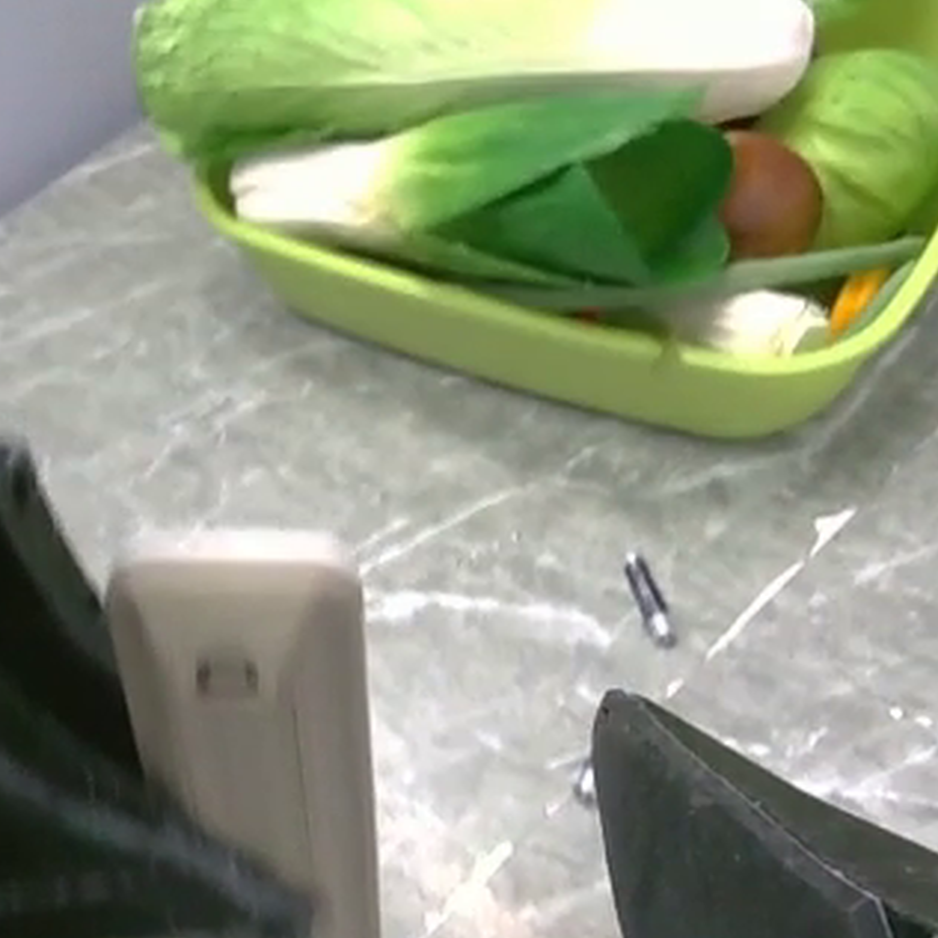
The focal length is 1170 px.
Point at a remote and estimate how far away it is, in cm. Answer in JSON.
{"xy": [235, 624], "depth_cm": 21.5}
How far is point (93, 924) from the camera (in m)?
0.246
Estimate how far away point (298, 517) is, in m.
0.569
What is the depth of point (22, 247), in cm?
71.9
